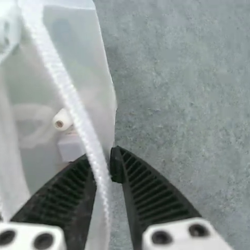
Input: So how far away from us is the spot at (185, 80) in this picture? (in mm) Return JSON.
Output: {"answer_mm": 318}
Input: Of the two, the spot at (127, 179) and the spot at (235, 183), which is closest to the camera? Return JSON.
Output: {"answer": "spot at (127, 179)"}
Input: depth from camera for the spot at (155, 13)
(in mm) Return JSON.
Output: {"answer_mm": 309}
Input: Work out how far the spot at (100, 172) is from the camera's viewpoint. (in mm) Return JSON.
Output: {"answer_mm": 123}
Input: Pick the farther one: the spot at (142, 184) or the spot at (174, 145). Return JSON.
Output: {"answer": "spot at (174, 145)"}
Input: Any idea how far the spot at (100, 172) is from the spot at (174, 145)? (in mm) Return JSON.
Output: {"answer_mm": 209}
